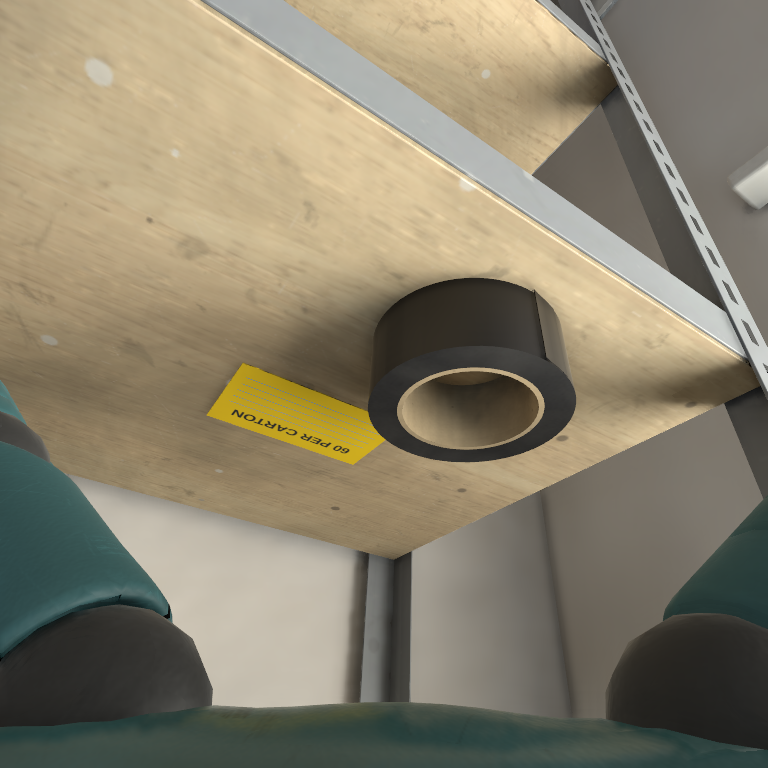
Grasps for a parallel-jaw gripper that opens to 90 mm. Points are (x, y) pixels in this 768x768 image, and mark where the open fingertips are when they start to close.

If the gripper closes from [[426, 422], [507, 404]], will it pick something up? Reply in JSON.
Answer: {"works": false, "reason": "finger_hits_object"}

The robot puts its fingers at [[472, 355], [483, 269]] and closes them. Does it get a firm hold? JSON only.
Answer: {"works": true}

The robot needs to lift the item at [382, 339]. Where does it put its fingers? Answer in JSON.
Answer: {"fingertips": [[346, 397], [447, 376]]}

